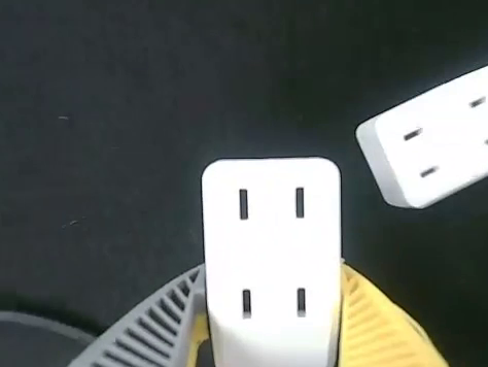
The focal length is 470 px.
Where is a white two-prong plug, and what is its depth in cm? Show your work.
Location: (271, 209)
Edges: (206, 279), (338, 276)
Size in the image = √((338 − 206)² + (279 − 276)²) = 132 px
Physical size ≈ 3.2 cm
Depth = focal length × physical size / size in the image = 470 × 3.2 / 132 = 11.4 cm
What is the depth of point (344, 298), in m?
0.114
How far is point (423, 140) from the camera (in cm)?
13.9
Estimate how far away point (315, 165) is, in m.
0.109
